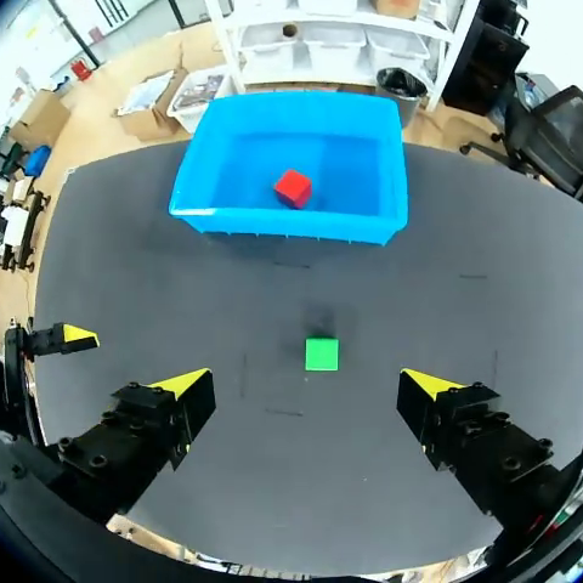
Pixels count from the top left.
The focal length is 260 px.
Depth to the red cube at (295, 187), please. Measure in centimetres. 25.3 centimetres
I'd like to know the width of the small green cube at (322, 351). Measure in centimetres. 2.9 centimetres
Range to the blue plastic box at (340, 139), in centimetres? 29.5 centimetres
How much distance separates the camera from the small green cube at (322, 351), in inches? 9.0 inches
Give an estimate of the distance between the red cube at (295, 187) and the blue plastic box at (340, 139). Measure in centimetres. 11.1 centimetres
